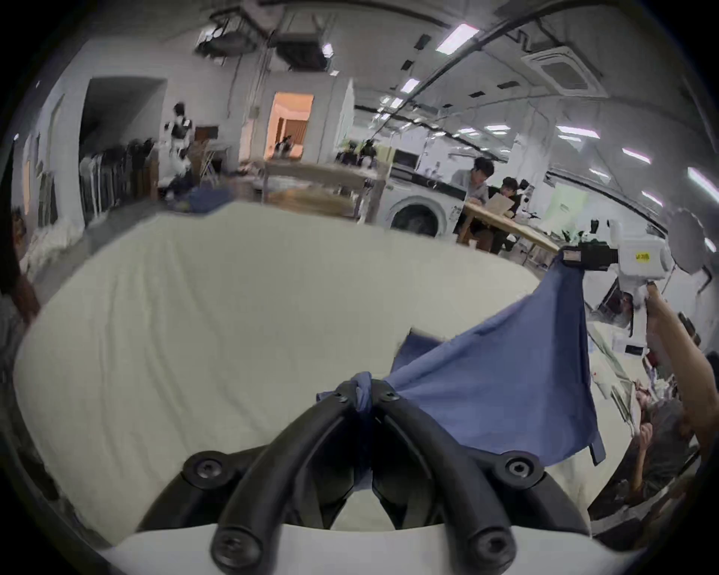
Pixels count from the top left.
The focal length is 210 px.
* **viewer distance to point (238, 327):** 31.9cm
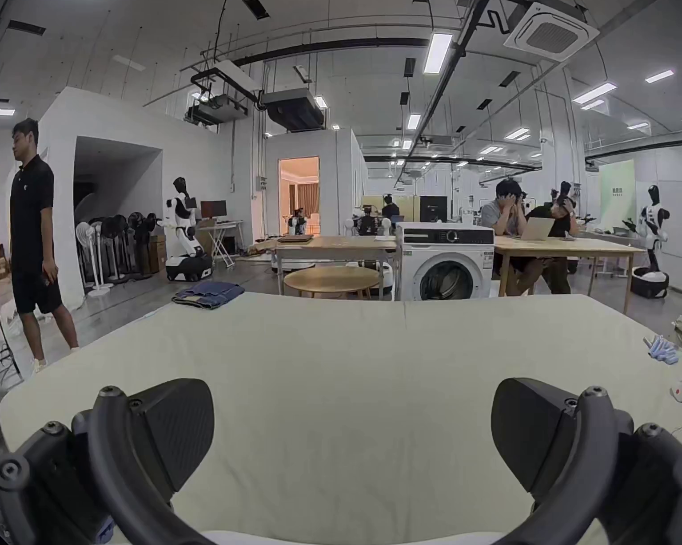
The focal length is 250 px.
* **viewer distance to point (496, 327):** 74.1cm
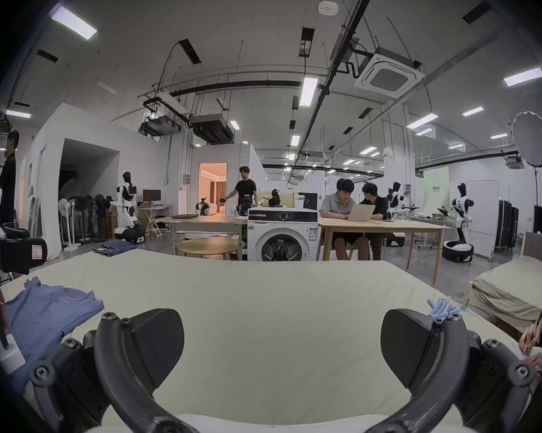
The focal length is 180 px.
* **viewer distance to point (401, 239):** 334.9cm
